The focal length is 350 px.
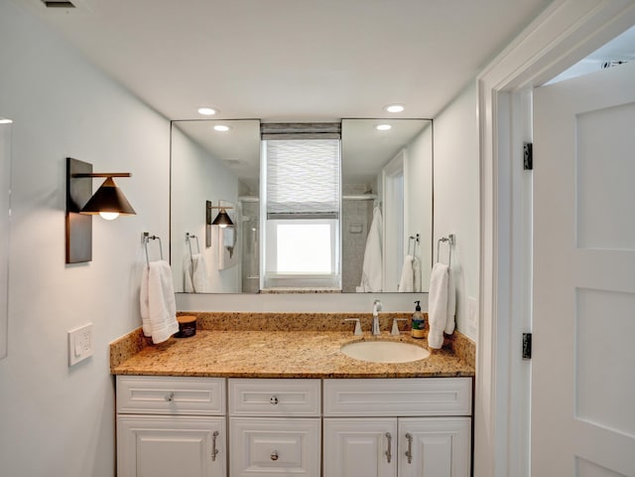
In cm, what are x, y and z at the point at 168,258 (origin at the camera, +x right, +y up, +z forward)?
(-94, -13, 222)

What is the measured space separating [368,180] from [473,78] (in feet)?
2.69

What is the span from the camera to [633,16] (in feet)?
3.00

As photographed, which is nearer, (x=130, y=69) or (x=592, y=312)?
(x=592, y=312)

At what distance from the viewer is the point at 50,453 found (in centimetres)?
126

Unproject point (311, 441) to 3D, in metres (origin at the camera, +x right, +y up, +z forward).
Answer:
(-0.03, -0.93, 1.60)

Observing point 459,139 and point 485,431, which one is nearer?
point 485,431

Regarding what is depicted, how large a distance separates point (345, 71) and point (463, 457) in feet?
5.99

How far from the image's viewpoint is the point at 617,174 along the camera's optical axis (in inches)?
45.3

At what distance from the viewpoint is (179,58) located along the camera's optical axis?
4.72 feet

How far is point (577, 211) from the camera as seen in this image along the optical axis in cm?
124

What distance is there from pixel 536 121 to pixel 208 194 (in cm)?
181

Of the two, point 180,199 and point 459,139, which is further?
point 180,199

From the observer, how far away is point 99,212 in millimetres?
1349

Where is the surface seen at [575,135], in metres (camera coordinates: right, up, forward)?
(0.92, 0.36, 1.25)

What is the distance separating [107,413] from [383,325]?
1.51 meters

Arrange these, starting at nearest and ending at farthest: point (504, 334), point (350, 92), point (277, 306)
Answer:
point (504, 334)
point (350, 92)
point (277, 306)

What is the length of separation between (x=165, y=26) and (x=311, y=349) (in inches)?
61.8

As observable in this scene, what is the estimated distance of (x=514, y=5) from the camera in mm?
1130

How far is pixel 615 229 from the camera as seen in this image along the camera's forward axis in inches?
45.2

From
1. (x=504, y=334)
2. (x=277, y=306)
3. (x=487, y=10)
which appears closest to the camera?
(x=487, y=10)

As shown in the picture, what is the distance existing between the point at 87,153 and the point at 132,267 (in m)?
0.61

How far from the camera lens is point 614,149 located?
3.80 feet
